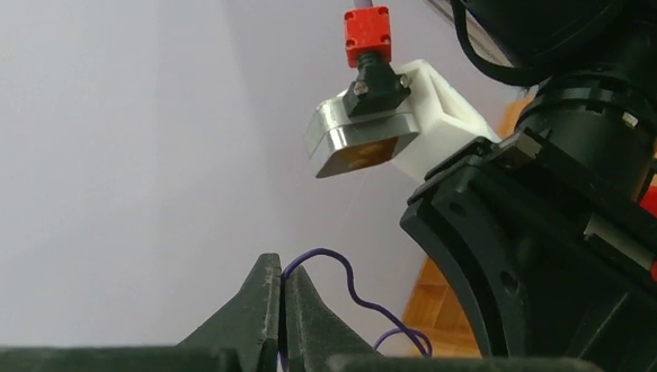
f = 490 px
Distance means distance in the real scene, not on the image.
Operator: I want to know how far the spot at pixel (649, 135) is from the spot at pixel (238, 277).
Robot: 65.1 centimeters
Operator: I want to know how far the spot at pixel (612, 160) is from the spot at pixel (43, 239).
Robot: 68.7 centimeters
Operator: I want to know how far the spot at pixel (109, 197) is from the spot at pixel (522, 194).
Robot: 65.0 centimeters
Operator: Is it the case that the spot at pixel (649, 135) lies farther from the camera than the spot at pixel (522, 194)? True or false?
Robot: true
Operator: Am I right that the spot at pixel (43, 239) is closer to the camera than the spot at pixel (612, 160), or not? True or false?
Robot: false
